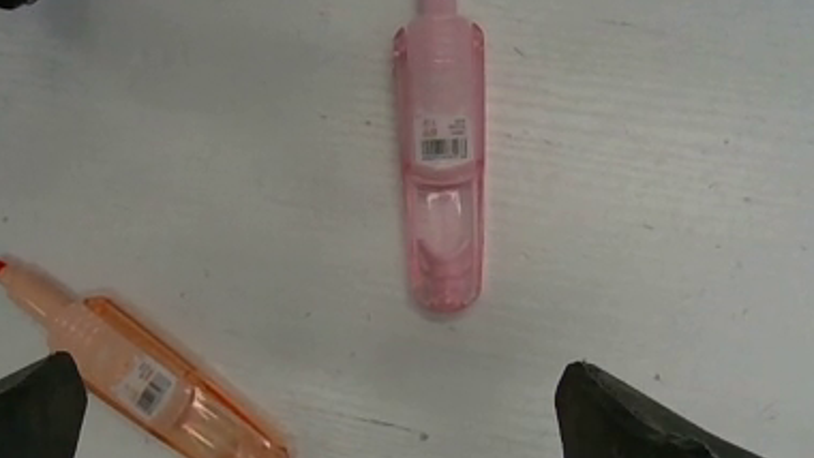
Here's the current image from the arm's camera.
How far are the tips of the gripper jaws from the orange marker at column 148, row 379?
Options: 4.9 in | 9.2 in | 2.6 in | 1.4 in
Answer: 4.9 in
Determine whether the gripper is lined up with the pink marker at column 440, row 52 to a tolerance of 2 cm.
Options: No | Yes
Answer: No
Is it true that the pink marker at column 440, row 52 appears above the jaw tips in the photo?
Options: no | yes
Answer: yes
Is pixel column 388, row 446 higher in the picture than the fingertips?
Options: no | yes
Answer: no
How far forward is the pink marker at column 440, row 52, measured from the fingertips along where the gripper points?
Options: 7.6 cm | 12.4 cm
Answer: 12.4 cm
